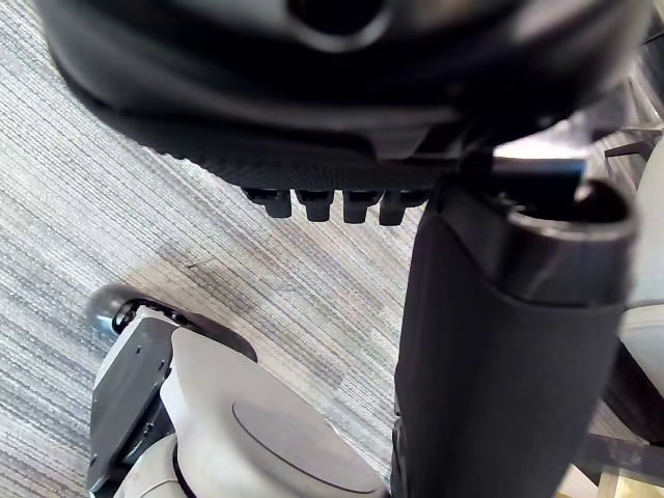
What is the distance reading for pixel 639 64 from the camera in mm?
1212

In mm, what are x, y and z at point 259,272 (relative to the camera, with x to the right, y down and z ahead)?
(-118, 11, 433)

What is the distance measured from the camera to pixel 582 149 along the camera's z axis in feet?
0.143

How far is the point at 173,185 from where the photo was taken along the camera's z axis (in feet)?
1.320

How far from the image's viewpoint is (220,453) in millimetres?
96

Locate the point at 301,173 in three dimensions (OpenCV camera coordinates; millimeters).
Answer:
(-8, -17, 58)

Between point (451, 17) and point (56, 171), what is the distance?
1.600 ft

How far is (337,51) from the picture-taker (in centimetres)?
3.7

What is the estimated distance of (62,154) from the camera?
0.365 meters

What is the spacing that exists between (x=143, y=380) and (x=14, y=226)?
269 millimetres

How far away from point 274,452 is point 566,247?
0.100 metres

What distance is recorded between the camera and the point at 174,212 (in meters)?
0.400

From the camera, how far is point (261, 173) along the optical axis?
0.060 meters

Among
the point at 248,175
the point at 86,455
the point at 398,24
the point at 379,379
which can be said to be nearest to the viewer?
the point at 398,24

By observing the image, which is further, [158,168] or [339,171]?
[158,168]

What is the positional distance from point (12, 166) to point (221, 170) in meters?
0.465

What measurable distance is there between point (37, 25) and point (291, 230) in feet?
1.289

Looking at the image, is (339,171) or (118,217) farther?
(118,217)

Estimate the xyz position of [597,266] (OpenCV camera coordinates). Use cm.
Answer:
(2.9, 0.0, 3.6)

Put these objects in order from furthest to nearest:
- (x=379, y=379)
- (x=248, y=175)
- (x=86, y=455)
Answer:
(x=379, y=379) > (x=86, y=455) > (x=248, y=175)

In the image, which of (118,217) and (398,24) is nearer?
(398,24)

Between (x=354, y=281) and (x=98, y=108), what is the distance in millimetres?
459

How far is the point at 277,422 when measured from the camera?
99 mm
